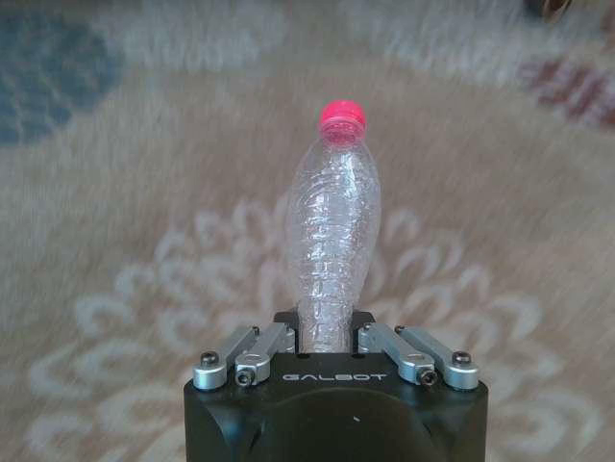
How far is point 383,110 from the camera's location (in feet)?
1.80

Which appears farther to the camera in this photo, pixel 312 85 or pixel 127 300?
pixel 312 85

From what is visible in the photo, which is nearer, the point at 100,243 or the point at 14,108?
the point at 100,243

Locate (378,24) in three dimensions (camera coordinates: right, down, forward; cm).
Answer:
(14.6, -40.5, 72.4)

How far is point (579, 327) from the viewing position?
35.5cm

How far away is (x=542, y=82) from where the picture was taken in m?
0.64

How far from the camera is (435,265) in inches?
15.25

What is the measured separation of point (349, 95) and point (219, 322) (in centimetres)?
39.8

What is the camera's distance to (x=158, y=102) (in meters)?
0.52

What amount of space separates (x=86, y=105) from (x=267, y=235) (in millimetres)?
324

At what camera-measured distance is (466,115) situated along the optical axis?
558mm

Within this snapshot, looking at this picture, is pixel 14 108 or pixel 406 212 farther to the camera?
pixel 14 108

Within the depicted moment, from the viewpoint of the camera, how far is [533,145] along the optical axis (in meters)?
0.53

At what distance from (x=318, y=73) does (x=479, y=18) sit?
0.44m

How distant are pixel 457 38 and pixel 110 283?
73.2cm

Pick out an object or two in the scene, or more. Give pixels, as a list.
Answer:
- clear plastic bottle (333, 242)

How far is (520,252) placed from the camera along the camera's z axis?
16.00 inches

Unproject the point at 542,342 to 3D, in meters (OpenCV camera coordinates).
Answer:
(0.220, 0.100, 0.343)
